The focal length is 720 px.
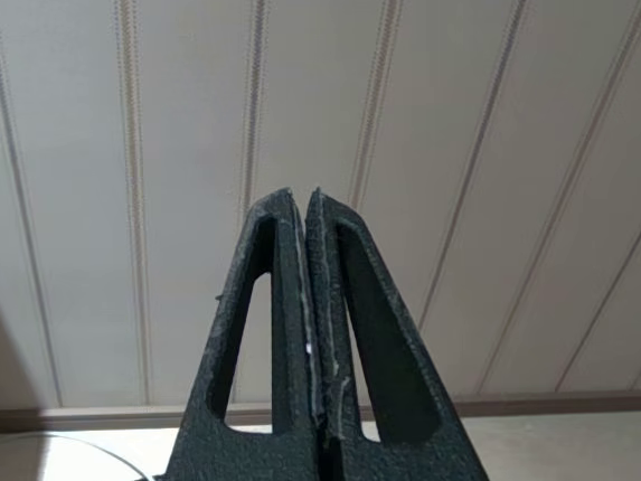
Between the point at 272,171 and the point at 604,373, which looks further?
the point at 604,373

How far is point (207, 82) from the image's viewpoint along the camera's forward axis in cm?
76.3

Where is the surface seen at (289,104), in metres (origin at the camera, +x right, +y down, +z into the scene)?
(-0.036, -0.150, 0.796)

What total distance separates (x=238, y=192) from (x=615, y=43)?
43.9 cm

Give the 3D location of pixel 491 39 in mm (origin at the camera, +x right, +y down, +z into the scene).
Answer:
(175, -208, 771)

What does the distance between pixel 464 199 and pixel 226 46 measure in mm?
361

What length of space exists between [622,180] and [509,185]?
0.139 metres

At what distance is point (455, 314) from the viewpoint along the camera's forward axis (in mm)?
1072

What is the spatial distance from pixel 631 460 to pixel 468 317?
39.1 cm

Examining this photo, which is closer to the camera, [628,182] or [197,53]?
[197,53]

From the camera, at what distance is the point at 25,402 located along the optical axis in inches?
43.20

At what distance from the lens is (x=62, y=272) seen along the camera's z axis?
920mm

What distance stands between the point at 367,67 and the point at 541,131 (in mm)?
227

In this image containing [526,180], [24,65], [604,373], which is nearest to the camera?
[24,65]

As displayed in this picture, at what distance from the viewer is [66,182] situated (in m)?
0.827

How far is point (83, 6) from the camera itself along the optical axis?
0.687 m

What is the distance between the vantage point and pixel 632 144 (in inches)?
35.06

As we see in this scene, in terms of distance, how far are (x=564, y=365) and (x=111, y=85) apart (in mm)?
833

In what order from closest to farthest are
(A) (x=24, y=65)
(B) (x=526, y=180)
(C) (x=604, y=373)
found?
(A) (x=24, y=65)
(B) (x=526, y=180)
(C) (x=604, y=373)

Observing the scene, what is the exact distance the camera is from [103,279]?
939 millimetres

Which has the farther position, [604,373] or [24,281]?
[604,373]

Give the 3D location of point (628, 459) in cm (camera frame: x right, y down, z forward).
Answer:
(48.6, 34.9, 120.9)

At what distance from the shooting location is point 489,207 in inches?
36.79
